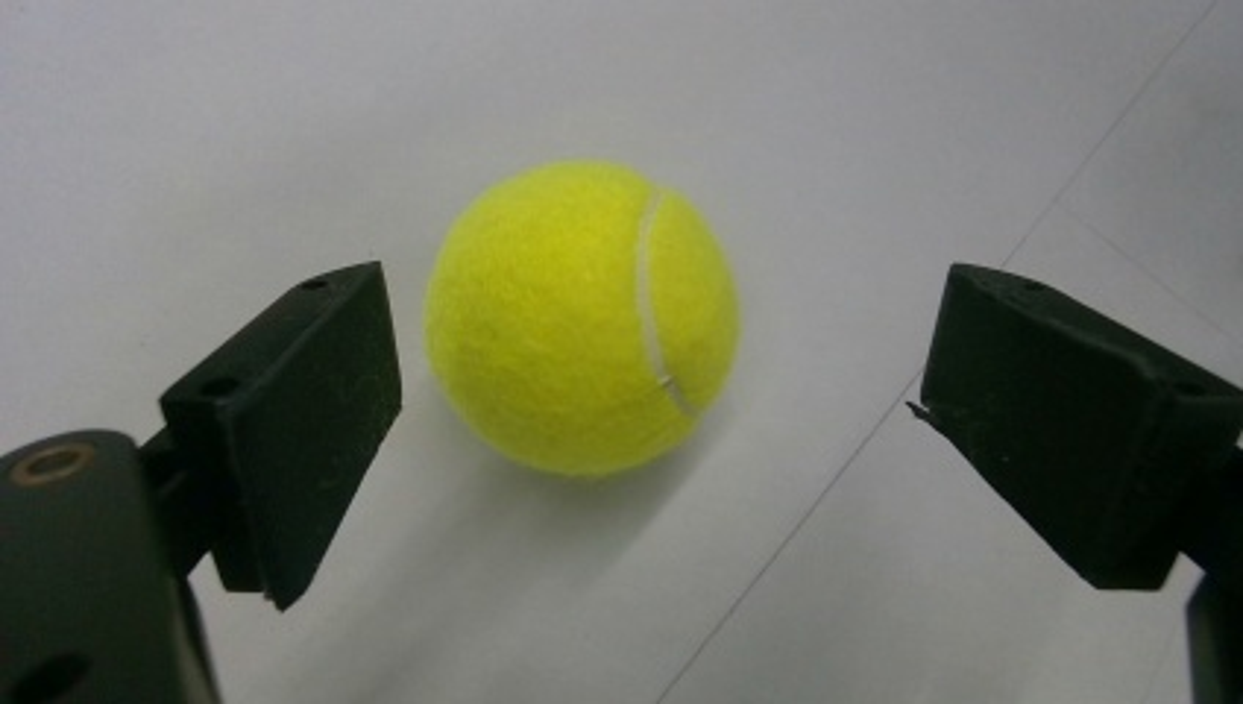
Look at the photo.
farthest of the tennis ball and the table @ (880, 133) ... the table
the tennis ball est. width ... 6.1 cm
